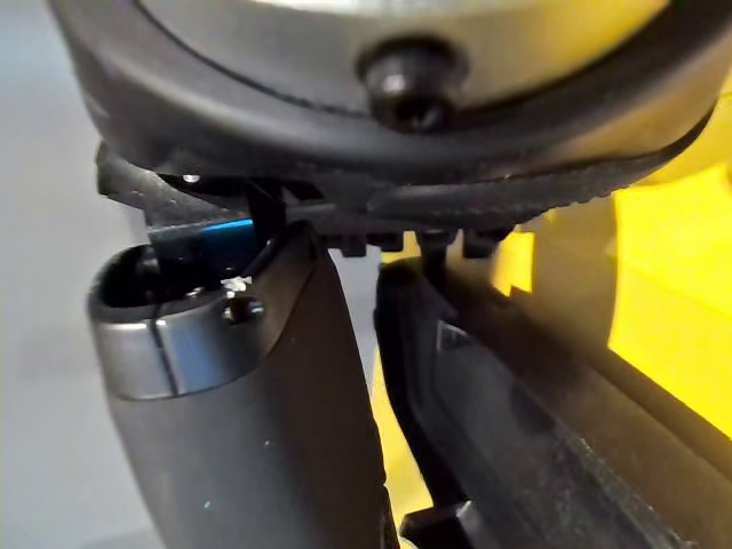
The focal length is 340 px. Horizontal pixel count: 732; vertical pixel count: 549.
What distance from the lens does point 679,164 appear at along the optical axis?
98 millimetres

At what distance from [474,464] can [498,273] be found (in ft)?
0.24

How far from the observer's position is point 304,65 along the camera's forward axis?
45 mm

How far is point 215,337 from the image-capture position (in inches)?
1.88

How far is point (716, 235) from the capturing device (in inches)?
3.61

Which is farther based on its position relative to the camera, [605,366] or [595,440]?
[605,366]

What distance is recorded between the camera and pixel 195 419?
0.168 feet

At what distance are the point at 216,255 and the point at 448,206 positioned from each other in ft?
0.15

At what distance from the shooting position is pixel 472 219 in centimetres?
8.3

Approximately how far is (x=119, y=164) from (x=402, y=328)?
0.306 ft

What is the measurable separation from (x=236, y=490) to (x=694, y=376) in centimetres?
12.2

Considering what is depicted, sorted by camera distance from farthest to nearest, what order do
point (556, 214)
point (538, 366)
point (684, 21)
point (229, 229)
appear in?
point (556, 214) > point (538, 366) > point (229, 229) > point (684, 21)

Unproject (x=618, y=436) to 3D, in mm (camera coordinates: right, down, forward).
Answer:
(54, 35, 76)

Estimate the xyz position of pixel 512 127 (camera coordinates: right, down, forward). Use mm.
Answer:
(21, -23, 52)

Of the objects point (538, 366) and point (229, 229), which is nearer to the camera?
point (229, 229)

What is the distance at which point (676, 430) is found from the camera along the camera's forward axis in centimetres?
10.1

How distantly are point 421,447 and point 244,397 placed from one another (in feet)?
0.30

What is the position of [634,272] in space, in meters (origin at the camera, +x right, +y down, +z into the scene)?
(0.083, -0.002, 0.110)

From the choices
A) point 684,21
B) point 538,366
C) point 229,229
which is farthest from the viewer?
point 538,366

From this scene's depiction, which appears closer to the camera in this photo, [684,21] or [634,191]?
[684,21]

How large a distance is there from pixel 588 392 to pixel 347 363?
0.06m

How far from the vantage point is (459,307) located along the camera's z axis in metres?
0.11

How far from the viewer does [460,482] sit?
111 mm
